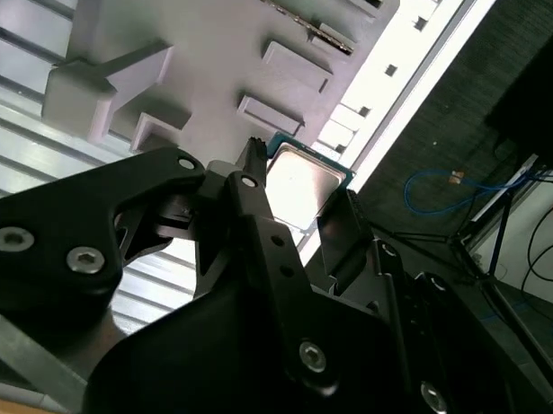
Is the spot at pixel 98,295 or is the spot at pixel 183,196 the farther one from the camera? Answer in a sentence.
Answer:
The spot at pixel 183,196 lies farther out.
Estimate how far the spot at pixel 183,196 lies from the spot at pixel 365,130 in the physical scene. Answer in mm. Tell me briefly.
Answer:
About 254 mm, straight-line.
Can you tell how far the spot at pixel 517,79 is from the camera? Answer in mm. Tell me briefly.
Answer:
1104 mm or so.
